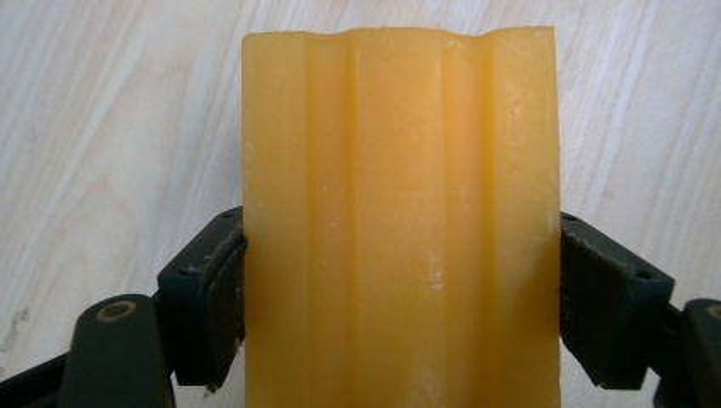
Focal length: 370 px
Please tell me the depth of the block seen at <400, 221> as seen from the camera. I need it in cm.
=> ~7.6 cm
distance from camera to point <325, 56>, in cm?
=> ~7.9 cm
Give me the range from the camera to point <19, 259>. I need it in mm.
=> ~140 mm
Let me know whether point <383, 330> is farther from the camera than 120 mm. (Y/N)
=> N
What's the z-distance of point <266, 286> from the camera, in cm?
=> ~7.9 cm
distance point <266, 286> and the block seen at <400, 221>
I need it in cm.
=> ~3.2 cm
